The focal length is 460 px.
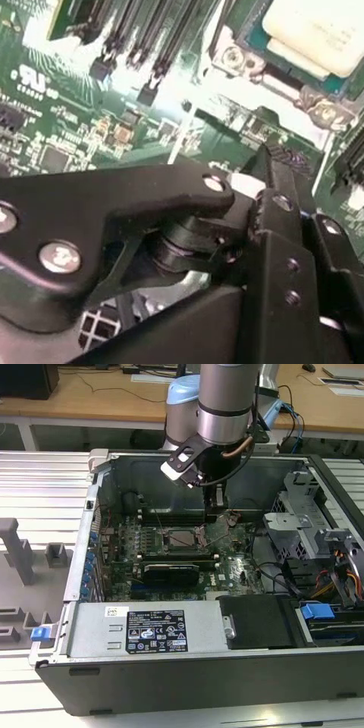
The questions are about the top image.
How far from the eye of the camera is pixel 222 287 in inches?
3.41

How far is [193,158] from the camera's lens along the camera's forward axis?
0.219 m

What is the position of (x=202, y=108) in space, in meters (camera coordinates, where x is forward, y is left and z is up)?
(0.205, -0.010, 0.033)

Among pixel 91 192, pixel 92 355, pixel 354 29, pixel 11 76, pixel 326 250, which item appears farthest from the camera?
pixel 11 76

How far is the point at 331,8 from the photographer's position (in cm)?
16.8

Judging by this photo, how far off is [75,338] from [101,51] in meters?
0.138

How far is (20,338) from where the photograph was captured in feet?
0.225

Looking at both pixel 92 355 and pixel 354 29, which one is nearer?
pixel 92 355

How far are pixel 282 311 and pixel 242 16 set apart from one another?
13.6cm

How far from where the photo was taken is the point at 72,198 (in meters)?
0.086

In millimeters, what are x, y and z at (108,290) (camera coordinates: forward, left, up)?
(97, 15, -22)

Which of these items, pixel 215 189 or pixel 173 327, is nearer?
pixel 173 327

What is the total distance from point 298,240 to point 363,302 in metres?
0.024

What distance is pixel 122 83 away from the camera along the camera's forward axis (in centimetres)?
18.4

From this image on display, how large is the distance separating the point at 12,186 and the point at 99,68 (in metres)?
0.110

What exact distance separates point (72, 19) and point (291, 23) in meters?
0.080

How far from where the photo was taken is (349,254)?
4.56 inches

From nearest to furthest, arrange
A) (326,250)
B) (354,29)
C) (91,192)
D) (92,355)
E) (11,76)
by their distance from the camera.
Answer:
(92,355)
(91,192)
(326,250)
(354,29)
(11,76)

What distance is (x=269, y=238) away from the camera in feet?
0.316

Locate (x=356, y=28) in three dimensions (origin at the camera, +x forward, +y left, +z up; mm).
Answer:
(170, -67, 60)

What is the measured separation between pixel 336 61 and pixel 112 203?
128 millimetres

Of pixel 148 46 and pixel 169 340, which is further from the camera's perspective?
pixel 148 46

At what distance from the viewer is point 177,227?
108 mm
